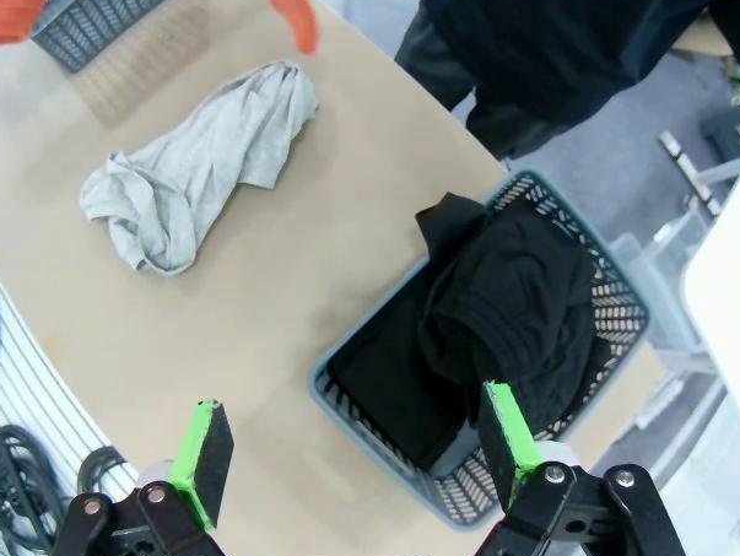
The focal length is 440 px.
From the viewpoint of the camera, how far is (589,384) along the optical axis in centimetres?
40.0

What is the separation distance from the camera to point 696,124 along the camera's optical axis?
1.604 meters

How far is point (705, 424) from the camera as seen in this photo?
141.8cm

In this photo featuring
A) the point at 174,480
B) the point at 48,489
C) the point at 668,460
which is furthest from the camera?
the point at 668,460

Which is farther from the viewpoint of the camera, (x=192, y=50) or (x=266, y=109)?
(x=192, y=50)

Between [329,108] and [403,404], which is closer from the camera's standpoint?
[403,404]

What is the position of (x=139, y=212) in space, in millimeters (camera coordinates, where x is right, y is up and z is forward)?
(-261, 75, 458)

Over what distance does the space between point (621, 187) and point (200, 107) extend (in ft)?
5.182

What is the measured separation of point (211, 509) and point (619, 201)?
1772mm

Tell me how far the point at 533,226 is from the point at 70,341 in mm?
549

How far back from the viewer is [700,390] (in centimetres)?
146.7

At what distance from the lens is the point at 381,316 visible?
0.394 metres

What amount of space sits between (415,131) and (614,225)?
130.3cm

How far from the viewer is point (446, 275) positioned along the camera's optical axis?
390 millimetres

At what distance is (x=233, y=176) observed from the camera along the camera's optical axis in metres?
0.472

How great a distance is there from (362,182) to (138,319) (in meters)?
0.316

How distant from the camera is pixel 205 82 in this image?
1.706ft

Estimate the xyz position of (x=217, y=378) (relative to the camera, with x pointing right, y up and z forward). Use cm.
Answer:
(-17.6, -11.5, 48.7)

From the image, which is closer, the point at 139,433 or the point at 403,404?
the point at 403,404

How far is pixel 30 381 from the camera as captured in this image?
59.2 centimetres

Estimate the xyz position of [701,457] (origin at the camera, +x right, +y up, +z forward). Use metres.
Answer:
(1.307, -0.697, 1.311)

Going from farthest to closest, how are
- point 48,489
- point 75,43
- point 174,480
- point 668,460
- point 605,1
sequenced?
point 668,460 → point 48,489 → point 75,43 → point 605,1 → point 174,480

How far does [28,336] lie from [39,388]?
0.293ft
